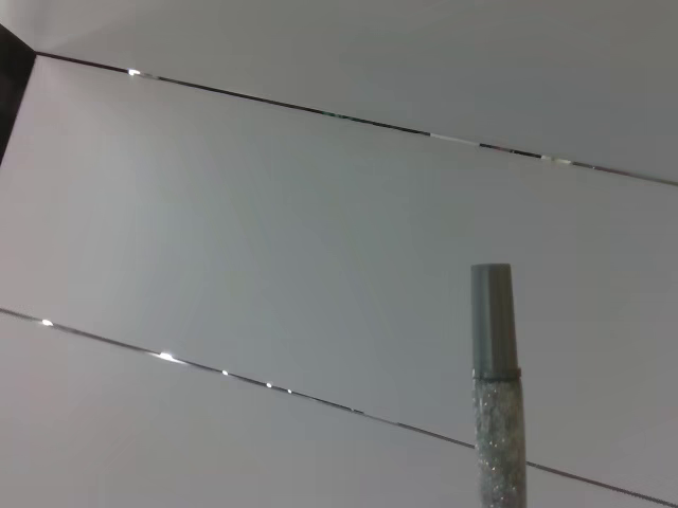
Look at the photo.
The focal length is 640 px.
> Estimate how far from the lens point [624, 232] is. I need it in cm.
85.2 cm
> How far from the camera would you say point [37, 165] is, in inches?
38.4 in
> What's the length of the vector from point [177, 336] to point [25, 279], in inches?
9.8 in
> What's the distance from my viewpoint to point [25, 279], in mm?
956 mm
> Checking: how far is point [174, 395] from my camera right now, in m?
0.902 m
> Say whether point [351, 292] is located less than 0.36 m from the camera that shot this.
No
